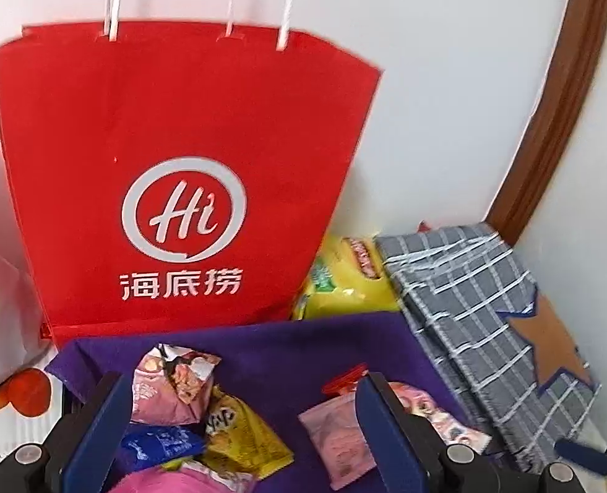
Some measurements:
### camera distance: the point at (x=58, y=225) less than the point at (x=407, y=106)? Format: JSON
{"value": true}

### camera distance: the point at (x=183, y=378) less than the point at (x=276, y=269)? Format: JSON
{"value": true}

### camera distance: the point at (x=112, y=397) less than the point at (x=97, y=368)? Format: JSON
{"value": true}

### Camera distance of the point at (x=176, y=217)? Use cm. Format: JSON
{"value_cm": 24.0}

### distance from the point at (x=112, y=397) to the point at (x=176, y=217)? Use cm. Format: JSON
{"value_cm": 16.9}

